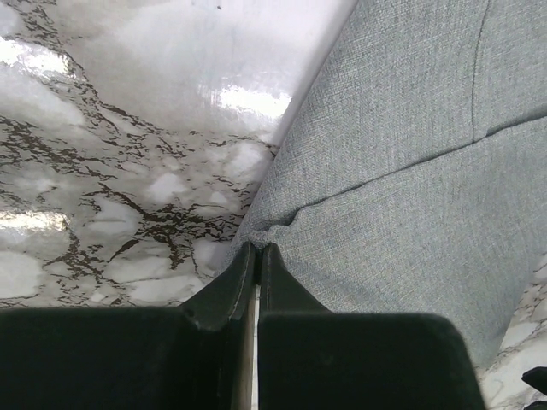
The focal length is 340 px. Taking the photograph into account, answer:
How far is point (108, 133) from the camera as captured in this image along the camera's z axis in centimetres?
12.6

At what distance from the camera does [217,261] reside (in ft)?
0.531

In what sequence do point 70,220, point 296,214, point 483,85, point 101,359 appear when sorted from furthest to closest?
point 483,85 → point 296,214 → point 70,220 → point 101,359

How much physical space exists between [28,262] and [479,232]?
24.2cm

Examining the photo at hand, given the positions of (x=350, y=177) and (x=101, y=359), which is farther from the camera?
(x=350, y=177)

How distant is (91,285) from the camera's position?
0.143 m

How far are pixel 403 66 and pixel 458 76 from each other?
0.038 metres

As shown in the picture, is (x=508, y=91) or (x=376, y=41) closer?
(x=376, y=41)

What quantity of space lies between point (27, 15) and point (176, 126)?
0.185 ft

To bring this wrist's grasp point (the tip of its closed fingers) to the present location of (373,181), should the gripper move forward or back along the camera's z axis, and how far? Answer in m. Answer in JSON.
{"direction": "forward", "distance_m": 0.022}

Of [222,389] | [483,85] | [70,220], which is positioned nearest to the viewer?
[222,389]

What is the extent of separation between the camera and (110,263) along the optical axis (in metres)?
0.143

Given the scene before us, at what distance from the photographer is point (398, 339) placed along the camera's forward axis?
3.2cm

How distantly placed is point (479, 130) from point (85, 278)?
21.7 cm

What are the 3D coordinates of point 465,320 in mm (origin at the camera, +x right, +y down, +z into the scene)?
(128, 75, 224)

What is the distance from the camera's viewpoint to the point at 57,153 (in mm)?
122

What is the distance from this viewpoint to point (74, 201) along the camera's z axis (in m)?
0.129

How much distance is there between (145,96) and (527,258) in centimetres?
26.2

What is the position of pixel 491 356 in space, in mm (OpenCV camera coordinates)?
(177, 121, 272)

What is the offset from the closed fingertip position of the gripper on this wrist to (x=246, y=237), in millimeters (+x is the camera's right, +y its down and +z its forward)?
(-7, -6, 7)

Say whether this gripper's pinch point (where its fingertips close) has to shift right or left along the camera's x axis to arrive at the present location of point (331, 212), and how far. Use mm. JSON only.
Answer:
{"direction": "right", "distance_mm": 34}

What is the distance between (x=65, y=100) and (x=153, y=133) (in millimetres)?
31

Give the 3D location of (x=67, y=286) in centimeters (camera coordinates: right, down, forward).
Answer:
(-8.7, 3.3, 13.9)

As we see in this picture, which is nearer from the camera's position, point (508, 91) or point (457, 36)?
point (457, 36)

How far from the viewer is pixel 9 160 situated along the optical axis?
0.385 ft

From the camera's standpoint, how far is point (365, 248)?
7.14 inches

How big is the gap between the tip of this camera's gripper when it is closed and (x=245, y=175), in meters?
0.035
